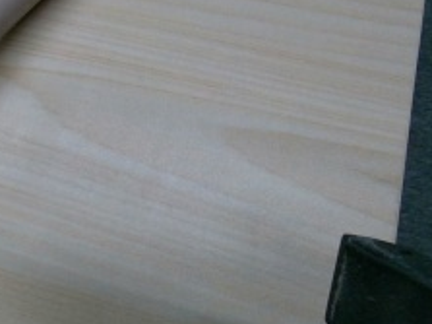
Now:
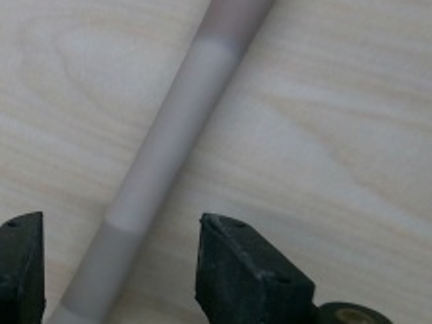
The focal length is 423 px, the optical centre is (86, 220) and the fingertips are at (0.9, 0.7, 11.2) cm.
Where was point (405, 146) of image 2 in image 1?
[102, 96]
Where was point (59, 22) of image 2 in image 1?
out of view
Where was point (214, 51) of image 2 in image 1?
out of view
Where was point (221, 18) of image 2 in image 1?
out of view
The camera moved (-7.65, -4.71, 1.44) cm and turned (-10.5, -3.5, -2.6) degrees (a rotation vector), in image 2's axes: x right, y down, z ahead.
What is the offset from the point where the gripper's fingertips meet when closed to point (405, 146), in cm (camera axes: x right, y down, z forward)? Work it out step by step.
Same point in image 1: (102, 96)
Lens distortion: small
With the camera's turn undone = (102, 96) rotated by (10.5, 3.5, 2.6) degrees = (138, 7)
Disparity in x = 138 - 405 = -267 px
Pixels from centre = 138 - 86 = 52 px
Depth = (focal length × move right - pixels from centre × move ahead) / disparity = (423 × (-7.65) - 52 × 1.44) / (-267) = (-3235.95 - 74.88) / (-267) = -3310.83 / (-267) = 12.4 cm
Right of the camera ≈ 9.5 cm
Down from the camera ≈ -2.2 cm
Offset = (right, down, depth) - fingertips = (9.5, -2.2, 12.4) - (0.9, 0.7, 11.2) = (8.6, -2.9, 1.2) cm
If I closed now, would that point be between the fingertips? no
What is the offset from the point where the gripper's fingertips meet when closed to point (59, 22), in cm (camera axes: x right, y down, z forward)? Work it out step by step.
Same point in image 1: out of view, so can't triangulate
Estimated depth ≈ 13.9 cm
Right of the camera = (x - centre x) × depth / focal length = (59 - 86) × 13.9 / 423 = -0.9 cm
Down from the camera = (y - centre y) × depth / focal length = (22 - 220) × 13.9 / 423 = -6.5 cm
Offset = (right, down, depth) - fingertips = (-0.9, -6.5, 13.9) - (0.9, 0.7, 11.2) = (-1.8, -7.2, 2.7) cm
If I closed now, would that point be between the fingertips? no
